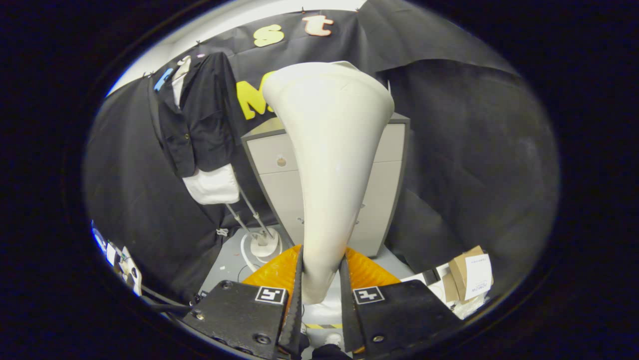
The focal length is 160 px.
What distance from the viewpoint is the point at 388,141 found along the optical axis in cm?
44.1

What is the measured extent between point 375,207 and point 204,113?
0.798 metres

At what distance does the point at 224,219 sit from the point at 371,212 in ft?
4.072

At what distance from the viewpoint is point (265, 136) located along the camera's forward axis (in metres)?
0.448

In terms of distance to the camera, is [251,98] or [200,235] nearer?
[251,98]

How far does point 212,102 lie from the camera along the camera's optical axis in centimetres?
41.4

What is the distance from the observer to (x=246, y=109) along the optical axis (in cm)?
79.3

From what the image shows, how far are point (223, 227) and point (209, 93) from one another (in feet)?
4.211

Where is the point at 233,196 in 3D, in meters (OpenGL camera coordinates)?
(-0.400, -0.073, -0.627)

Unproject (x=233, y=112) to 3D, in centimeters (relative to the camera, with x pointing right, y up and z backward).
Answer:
(-35.1, 30.9, -49.2)

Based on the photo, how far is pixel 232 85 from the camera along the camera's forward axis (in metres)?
0.447

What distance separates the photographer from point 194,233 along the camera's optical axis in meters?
1.026

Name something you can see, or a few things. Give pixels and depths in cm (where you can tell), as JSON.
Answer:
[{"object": "black jacket", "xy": [199, 115], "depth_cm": 41.8}, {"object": "garment steamer", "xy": [332, 165]}, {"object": "pale cabinet", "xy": [387, 165]}, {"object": "white shirt", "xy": [212, 186], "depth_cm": 56.7}, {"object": "cardboard box", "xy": [461, 275]}]

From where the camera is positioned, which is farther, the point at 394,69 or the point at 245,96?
the point at 245,96

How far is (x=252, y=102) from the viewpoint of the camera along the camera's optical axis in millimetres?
780

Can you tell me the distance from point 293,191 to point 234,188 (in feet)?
0.854

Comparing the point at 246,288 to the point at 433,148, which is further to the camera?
the point at 433,148

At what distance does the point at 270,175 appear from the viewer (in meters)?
0.533
